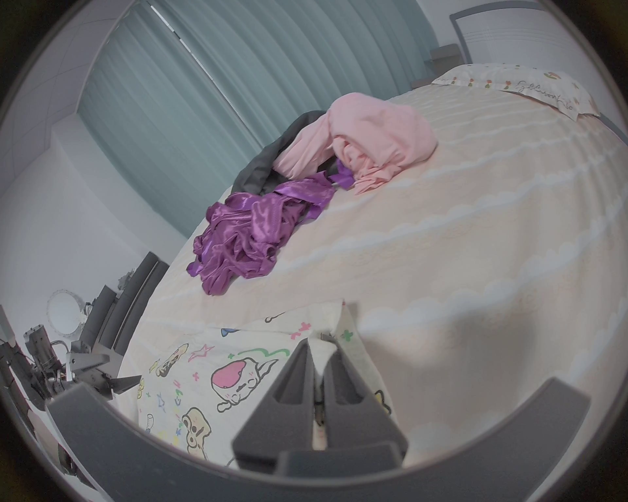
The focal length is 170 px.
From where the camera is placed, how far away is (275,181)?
0.908 ft

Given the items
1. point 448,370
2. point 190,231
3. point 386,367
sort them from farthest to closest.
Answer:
point 190,231 > point 386,367 > point 448,370

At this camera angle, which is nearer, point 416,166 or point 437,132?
point 416,166

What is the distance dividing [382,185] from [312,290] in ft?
0.514

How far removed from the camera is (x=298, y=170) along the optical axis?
25.6cm

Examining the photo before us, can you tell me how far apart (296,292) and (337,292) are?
45 millimetres

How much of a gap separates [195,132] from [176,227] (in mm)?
1309

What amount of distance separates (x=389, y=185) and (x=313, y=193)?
0.104 metres

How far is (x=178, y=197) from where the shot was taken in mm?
1522

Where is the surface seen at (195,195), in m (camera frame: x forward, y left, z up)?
(1.529, 1.267, 0.591)

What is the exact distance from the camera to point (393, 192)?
7.18 inches

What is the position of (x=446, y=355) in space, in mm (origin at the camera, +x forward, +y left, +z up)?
(72, -76, -60)

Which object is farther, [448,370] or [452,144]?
[452,144]

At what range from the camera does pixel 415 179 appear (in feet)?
0.579

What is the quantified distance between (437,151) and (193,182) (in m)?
1.936

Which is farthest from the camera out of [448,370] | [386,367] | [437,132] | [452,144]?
[437,132]

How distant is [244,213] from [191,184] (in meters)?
1.747

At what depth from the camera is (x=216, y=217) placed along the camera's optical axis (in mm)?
288

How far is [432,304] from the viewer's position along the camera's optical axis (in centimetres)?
9.5

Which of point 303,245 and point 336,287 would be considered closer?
point 336,287

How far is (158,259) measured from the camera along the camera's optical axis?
1.593 m

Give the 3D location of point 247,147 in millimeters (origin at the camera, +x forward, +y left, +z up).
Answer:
(1211, 550, 861)

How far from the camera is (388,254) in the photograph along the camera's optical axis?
0.452 ft
